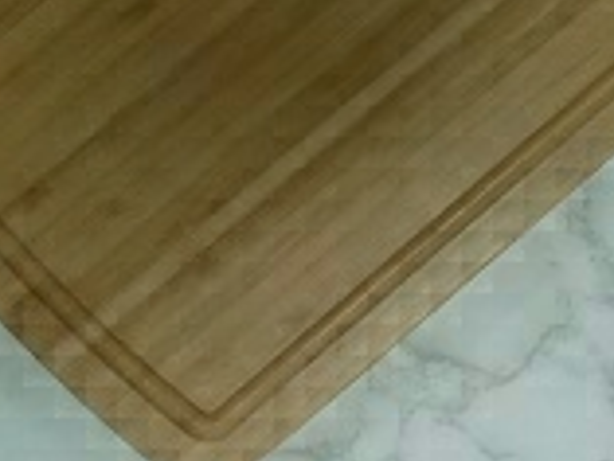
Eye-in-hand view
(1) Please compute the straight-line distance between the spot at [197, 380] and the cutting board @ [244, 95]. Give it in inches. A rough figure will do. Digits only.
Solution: 4
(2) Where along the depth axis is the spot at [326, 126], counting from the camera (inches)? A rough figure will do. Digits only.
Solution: 17
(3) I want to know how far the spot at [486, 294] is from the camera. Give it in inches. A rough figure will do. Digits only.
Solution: 18
